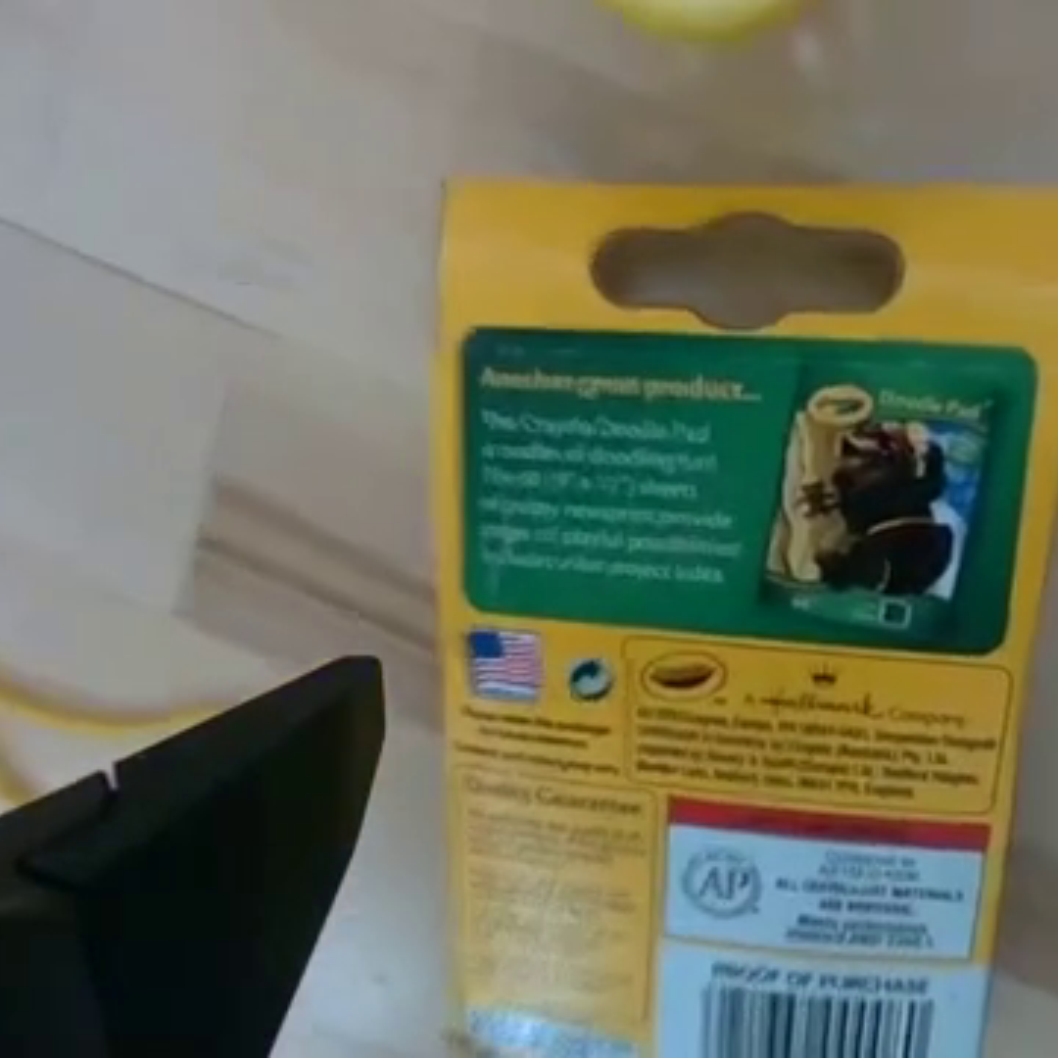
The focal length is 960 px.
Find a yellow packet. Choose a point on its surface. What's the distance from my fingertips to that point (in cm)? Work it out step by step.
Where the fingertips would meet: at (734, 694), depth ~ 10.9 cm
Yellow packet: at (747, 504), depth ~ 10.1 cm
Forward = object depth - fingertip depth = 10.1 - 10.9 = -0.8 cm
Right of the fingertips ~ 0.1 cm
Down from the fingertips ~ -2.2 cm
Straight-line distance = sqrt(forward**2 + right**2 + down**2) = sqrt((-0.8)**2 + 0.1**2 + (-2.2)**2) = 2.3 cm
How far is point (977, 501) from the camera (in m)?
0.098
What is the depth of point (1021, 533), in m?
0.099
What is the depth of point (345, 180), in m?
0.115
